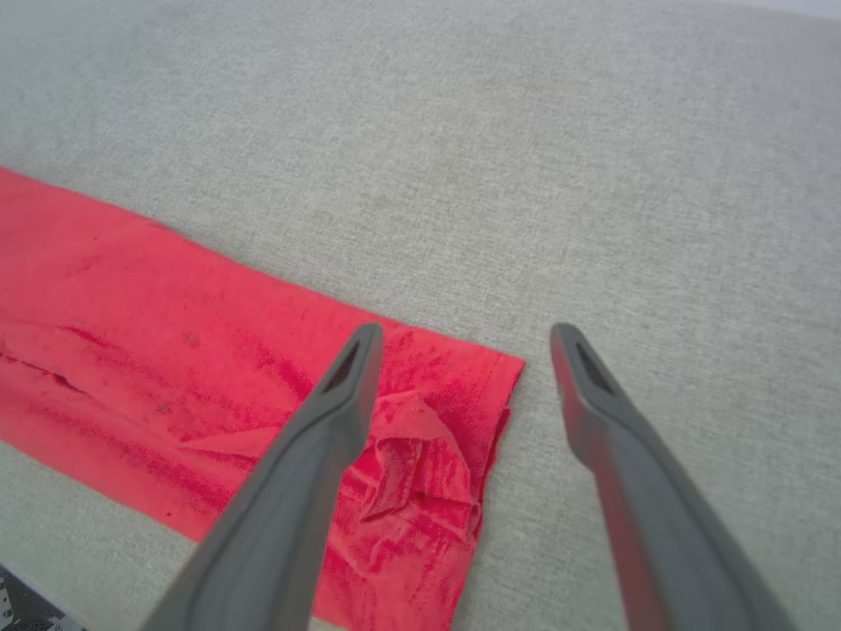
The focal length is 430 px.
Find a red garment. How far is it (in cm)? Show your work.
Location: (133, 356)
Edge pixels: (130, 506), (224, 256)
Span in the image = sqrt((224 - 130)^2 + (506 - 256)^2) = 267 px
Real span ≈ 12.9 cm
Distance from the camera = focal length * real span / span in the image = 430 * 12.9 / 267 = 20.8 cm
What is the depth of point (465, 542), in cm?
16.8
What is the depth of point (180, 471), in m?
0.196
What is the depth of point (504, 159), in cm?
24.3
